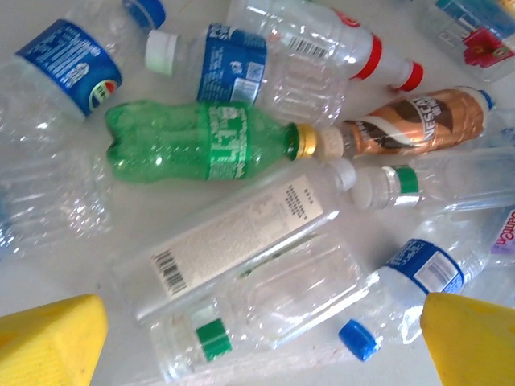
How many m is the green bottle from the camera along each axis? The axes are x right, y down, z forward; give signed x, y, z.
(-0.034, -0.033, 0.220)
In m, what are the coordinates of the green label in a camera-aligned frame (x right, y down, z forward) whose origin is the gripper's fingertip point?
(-0.031, 0.064, 0.119)
